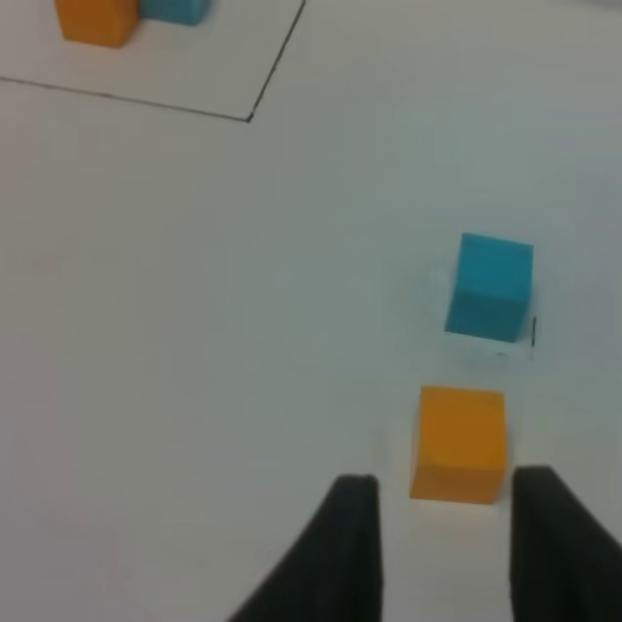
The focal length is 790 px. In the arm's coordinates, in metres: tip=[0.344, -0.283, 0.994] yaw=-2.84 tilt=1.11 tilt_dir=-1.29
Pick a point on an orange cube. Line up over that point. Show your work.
Orange cube: at (460, 445)
Going straight down, the gripper lands: below the image
Gap right in the image ≈ 0.038 m
Gap up in the image ≈ 0.128 m
Image right, in the arm's axes = (cos(yaw), sin(yaw)) = (cos(-2.84), sin(-2.84)) = (-0.955, -0.297)
Image up, in the arm's axes = (-sin(yaw), cos(yaw)) = (0.297, -0.955)
Move = gap right * image right + gap up * image up = 0.038 * (-0.955, -0.297) + 0.128 * (0.297, -0.955) = (0.002, -0.134) m
Goal = tip + move = (0.344, -0.283) + (0.002, -0.134) = (0.346, -0.417) m
Distance to move = sqrt(0.002^2 + (-0.134)^2) = 0.134 m
Lined up already (within 0.02 m)? 0.134 >= 0.02, so no
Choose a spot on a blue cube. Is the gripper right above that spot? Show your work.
Blue cube: at (490, 289)
Going straight down, the gripper lands: below the image
Gap right in the image ≈ 0.058 m
Gap up in the image ≈ 0.221 m
Image right, in the arm's axes = (cos(yaw), sin(yaw)) = (cos(-2.84), sin(-2.84)) = (-0.955, -0.297)
Image up, in the arm's axes = (-sin(yaw), cos(yaw)) = (0.297, -0.955)
Move = gap right * image right + gap up * image up = 0.058 * (-0.955, -0.297) + 0.221 * (0.297, -0.955) = (0.010, -0.228) m
Goal = tip + move = (0.344, -0.283) + (0.010, -0.228) = (0.354, -0.511) m
Distance to move = sqrt(0.010^2 + (-0.228)^2) = 0.228 m
Lined up (within 0.02 m)? 0.228 >= 0.02, so no
